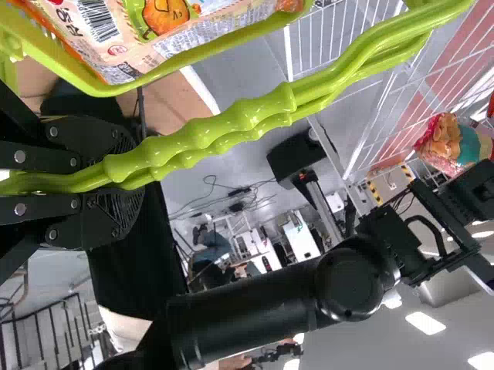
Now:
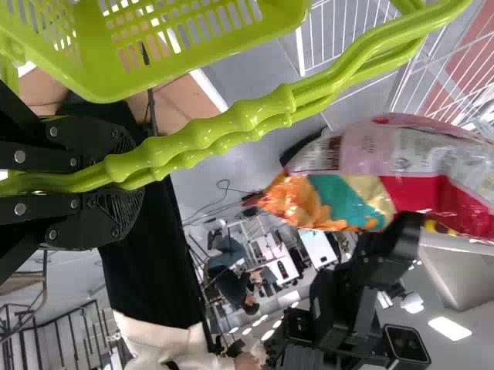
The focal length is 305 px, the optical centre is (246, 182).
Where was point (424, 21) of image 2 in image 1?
moved
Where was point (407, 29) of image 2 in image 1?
moved
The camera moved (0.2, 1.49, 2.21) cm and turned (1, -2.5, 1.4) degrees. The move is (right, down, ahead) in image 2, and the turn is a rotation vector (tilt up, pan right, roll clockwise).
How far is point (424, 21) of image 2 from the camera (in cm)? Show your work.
Match in image 1: it moved, so can't triangulate
Estimated depth ≈ 14.2 cm
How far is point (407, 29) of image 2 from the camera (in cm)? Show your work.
Match in image 1: it moved, so can't triangulate
Estimated depth ≈ 14.1 cm
